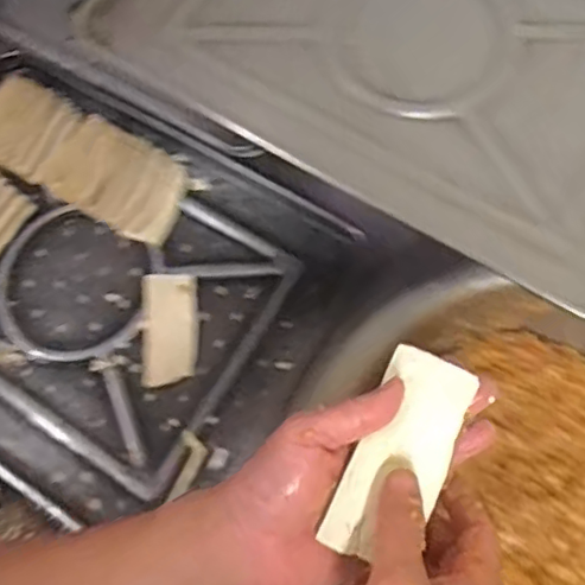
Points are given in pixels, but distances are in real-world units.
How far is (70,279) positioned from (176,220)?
142 mm

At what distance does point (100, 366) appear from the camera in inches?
31.22

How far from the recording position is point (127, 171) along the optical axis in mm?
806

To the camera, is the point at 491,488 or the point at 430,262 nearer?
the point at 491,488

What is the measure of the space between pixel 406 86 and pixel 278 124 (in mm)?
131

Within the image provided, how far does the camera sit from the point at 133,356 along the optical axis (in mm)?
794

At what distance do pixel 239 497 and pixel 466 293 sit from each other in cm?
32.2

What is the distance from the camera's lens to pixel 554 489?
631 millimetres

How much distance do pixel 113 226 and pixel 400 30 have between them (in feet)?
1.325

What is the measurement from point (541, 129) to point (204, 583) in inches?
18.84

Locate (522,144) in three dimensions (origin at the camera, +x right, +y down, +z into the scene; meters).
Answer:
(0.215, -0.139, 0.632)

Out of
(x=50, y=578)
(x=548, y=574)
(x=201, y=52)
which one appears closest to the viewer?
(x=50, y=578)

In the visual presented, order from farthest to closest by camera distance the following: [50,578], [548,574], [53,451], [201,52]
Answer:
[53,451] > [201,52] > [548,574] > [50,578]

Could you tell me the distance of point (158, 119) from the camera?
0.812 meters

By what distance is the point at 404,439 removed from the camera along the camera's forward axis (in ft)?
1.426

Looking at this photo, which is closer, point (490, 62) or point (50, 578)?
point (50, 578)

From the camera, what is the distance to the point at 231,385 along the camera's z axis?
77.9 centimetres

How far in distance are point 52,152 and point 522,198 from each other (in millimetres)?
571

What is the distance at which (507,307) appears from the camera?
69.3 cm

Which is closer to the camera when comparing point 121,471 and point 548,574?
point 548,574

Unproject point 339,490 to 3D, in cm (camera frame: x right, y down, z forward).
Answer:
(2.9, 11.6, 43.4)

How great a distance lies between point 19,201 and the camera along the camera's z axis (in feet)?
2.792

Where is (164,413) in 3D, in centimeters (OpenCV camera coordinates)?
(-13.6, 12.6, 76.4)
